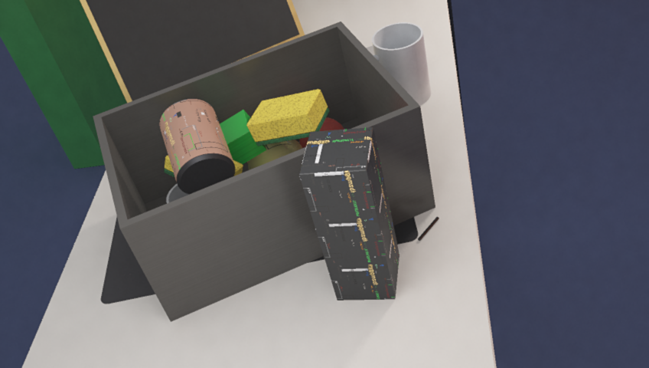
est. distance the spot at x=601, y=169 to the box @ x=351, y=212 = 1.510 m
the sponge @ x=288, y=117 distance from viewpoint = 0.969 m
the spot at x=596, y=60 camera range = 2.503 m
the box @ x=351, y=212 camera depth = 0.813 m
